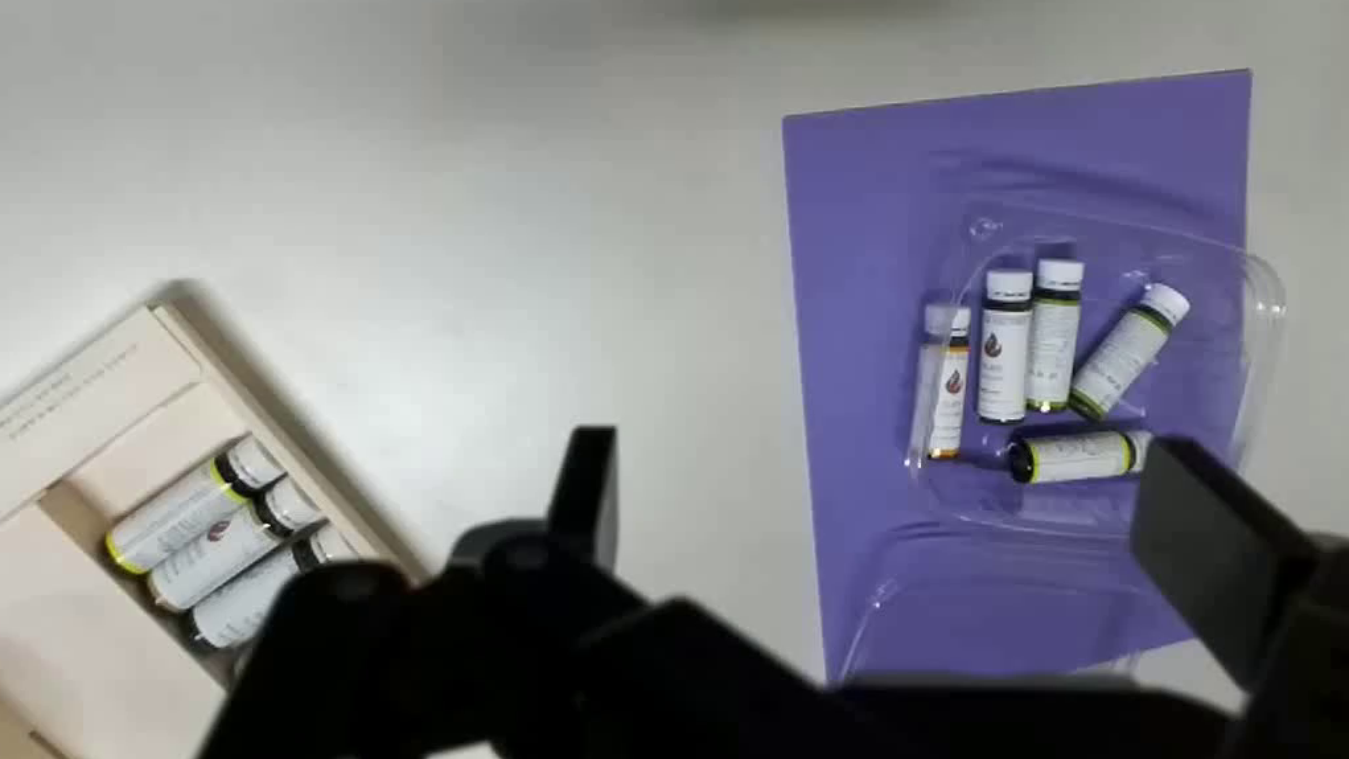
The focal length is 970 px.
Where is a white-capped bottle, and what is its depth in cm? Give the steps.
Position in the image: (223, 481)
Opposite edges: (113, 560), (266, 453)
Apparent size = √((266 − 113)² + (560 − 453)²) = 187 px
Real size ≈ 7.6 cm
Distance = focal length × real size ÷ apparent size = 970 × 7.6 ÷ 187 = 39.4 cm
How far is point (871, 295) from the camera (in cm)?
49.0
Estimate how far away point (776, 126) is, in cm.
46.0
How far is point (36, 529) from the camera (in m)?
0.423
